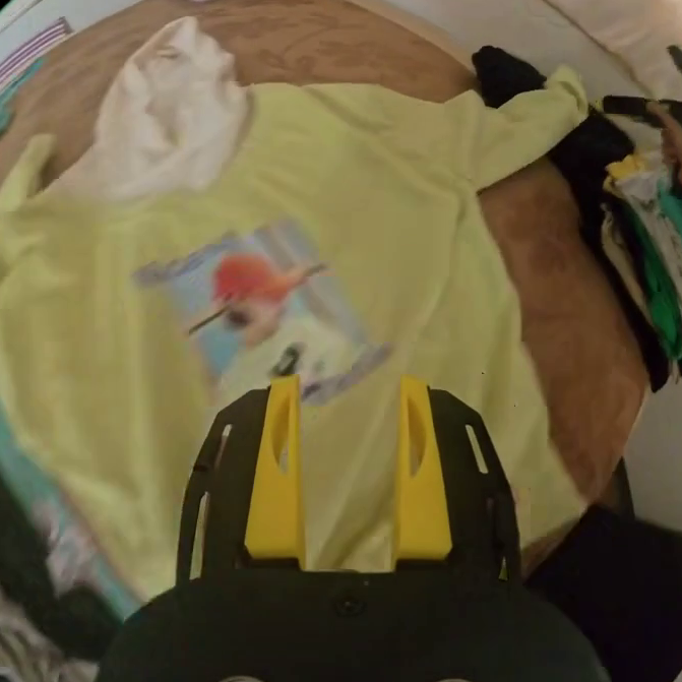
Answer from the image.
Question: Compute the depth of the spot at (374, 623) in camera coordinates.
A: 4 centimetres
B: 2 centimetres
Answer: A

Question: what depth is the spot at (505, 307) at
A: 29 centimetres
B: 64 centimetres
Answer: A

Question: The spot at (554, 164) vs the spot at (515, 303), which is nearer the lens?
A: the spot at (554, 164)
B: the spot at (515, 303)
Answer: B

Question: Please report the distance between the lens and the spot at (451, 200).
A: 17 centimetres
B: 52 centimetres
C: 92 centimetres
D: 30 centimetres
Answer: D

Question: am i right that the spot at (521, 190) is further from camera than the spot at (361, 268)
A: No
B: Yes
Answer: B

